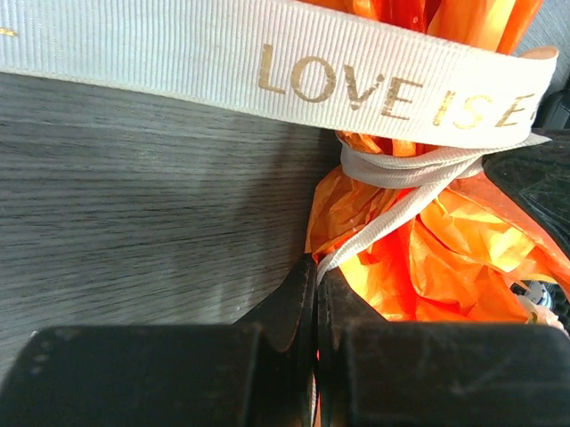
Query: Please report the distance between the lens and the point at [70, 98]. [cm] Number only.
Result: 9
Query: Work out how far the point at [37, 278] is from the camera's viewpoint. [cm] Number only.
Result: 10
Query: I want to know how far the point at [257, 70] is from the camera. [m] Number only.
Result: 0.09
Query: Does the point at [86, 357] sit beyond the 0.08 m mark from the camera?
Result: No.
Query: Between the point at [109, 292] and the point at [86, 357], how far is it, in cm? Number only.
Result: 9
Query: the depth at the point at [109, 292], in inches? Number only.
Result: 4
